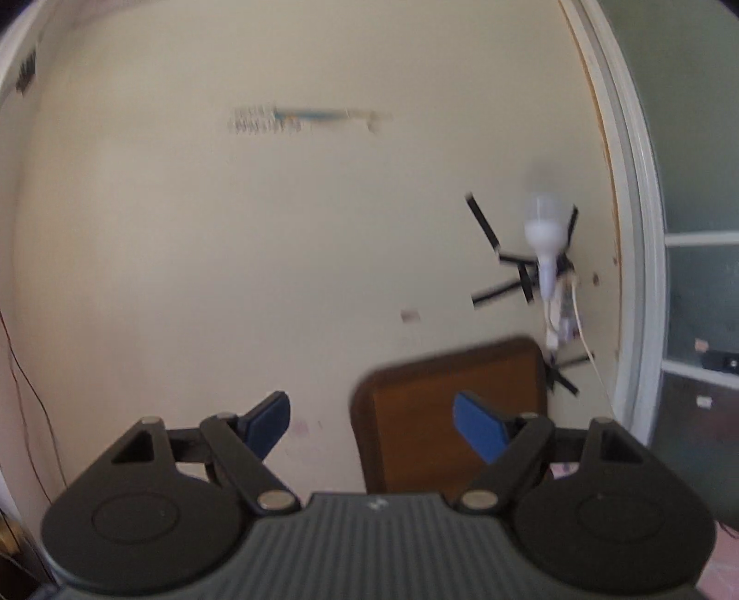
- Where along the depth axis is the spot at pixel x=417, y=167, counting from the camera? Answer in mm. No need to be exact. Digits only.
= 554
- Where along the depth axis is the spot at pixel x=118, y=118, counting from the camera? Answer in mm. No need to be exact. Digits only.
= 426
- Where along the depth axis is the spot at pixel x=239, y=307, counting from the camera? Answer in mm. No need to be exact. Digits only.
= 509
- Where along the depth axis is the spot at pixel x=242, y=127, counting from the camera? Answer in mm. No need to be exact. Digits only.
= 486
